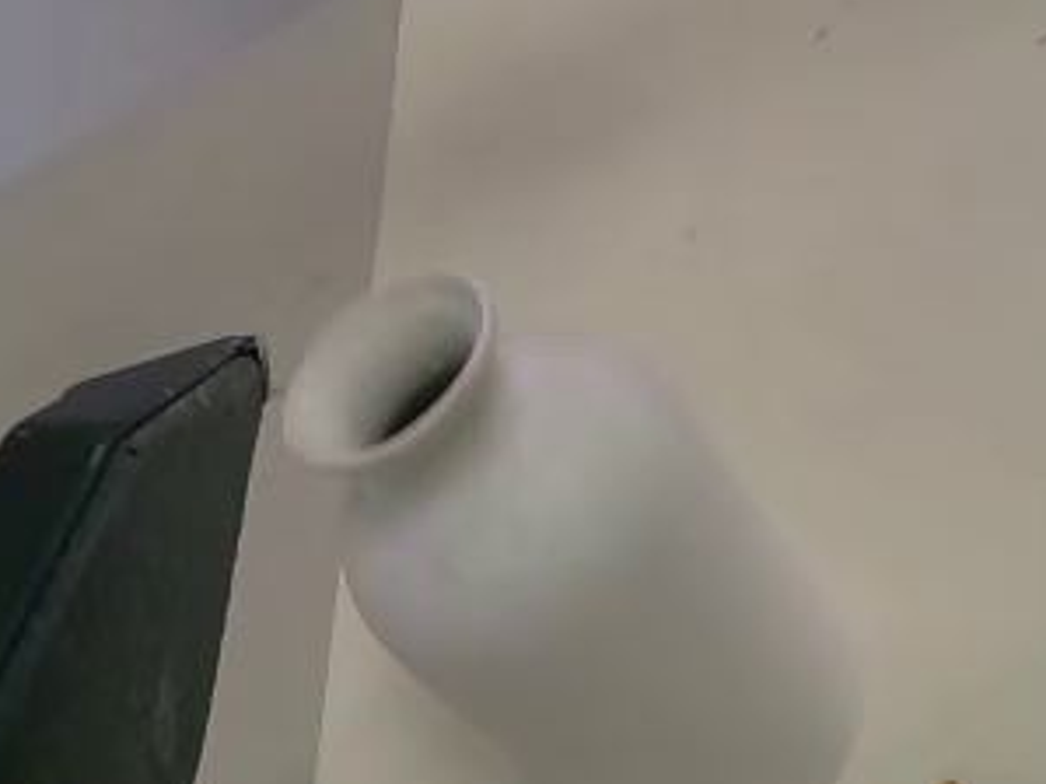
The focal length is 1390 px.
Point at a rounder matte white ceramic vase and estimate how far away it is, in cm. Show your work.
Pixel: (564, 558)
Edges: (442, 695), (701, 435)
Size in the image = sqrt((701 - 442)^2 + (695 - 435)^2) = 367 px
Actual size: about 7.7 cm
Depth = focal length * actual size / size in the image = 1390 * 7.7 / 367 = 29.2 cm
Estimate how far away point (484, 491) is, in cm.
26.2
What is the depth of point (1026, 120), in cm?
42.4
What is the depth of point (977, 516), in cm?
34.2
